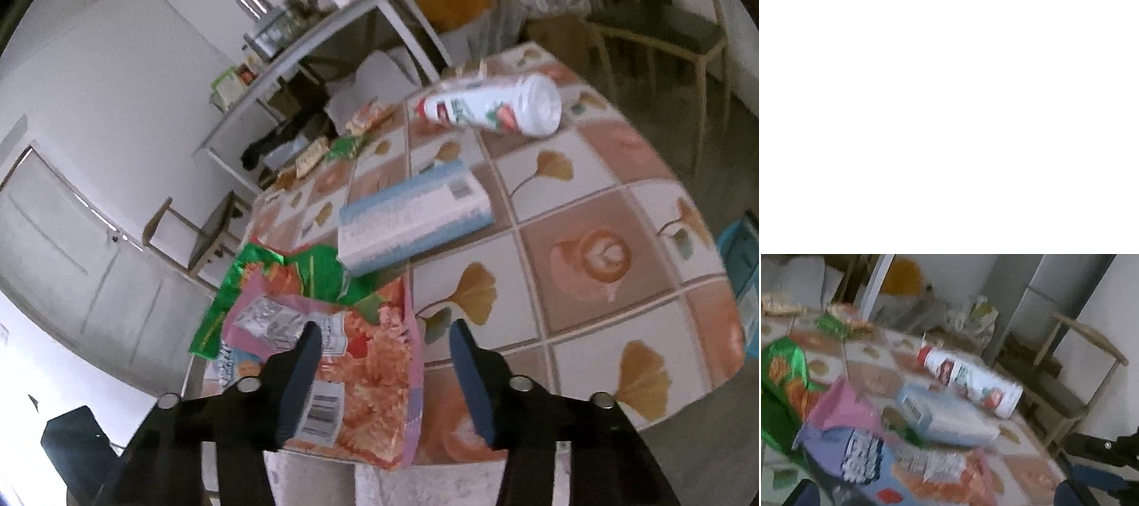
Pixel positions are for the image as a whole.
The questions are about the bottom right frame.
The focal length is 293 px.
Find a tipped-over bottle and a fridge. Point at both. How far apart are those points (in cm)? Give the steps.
Tipped-over bottle: at (972, 379), depth ≈ 48.8 cm
Fridge: at (1052, 255), depth ≈ 164.2 cm
Offset across the image ≈ 118.4 cm
Depth offset = 164.2 − 48.8 = 115.4 cm
Straight-line distance = √(offset across the image² + depth offset²) = √(118.4² + 115.4²) = 165.3 cm
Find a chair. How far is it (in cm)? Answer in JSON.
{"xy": [1060, 395], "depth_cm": 113.5}
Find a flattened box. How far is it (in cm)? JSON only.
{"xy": [947, 416], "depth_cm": 32.2}
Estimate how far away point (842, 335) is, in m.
0.492
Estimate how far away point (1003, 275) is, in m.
2.031
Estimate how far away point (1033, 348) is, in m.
1.575
